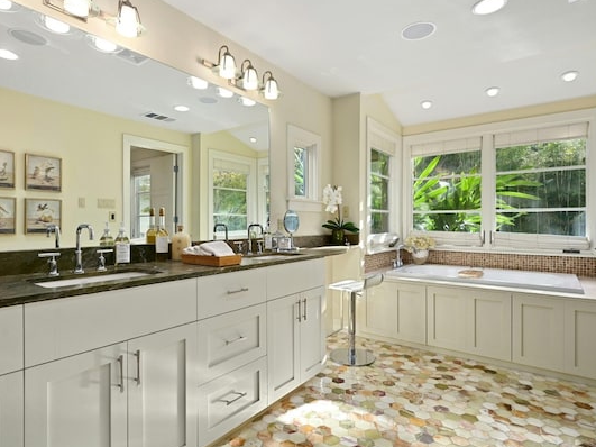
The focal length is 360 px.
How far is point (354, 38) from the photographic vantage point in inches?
107

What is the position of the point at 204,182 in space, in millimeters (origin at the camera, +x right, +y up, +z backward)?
(-649, 283, -2489)

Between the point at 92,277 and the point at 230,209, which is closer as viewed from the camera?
the point at 92,277

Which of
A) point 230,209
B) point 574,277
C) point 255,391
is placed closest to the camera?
point 255,391

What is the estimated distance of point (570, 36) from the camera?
272cm

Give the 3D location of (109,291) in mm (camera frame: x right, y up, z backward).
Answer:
(-753, -271, -1414)

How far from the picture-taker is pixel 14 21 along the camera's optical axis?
160cm

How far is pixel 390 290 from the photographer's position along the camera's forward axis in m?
3.67

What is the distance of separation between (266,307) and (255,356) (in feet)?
0.96

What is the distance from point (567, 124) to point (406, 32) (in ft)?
7.44

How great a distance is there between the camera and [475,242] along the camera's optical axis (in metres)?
4.28

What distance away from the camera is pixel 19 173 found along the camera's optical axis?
1608 millimetres

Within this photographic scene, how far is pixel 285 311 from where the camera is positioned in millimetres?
2383

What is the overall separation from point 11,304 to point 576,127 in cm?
468

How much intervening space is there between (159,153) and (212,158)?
1.35 ft

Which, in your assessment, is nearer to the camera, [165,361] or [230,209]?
[165,361]

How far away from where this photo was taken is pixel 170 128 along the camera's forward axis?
228 centimetres

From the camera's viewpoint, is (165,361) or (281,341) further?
(281,341)

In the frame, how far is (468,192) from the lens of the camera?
4353 millimetres

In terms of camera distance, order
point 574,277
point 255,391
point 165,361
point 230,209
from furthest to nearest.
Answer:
point 574,277, point 230,209, point 255,391, point 165,361

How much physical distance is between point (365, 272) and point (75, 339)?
2993 mm

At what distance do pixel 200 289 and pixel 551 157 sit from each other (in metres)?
3.92

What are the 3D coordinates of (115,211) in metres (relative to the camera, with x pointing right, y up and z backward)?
(-1.02, 0.07, -1.99)
